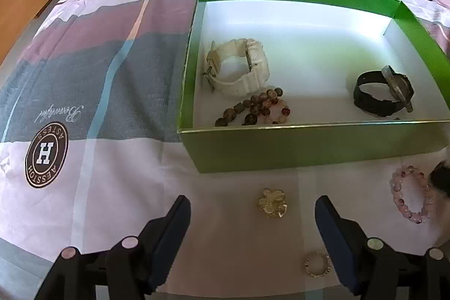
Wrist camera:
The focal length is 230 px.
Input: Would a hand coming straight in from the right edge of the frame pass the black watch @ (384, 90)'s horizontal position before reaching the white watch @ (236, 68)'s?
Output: yes
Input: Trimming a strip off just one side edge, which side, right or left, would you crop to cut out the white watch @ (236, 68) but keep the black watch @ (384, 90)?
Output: left
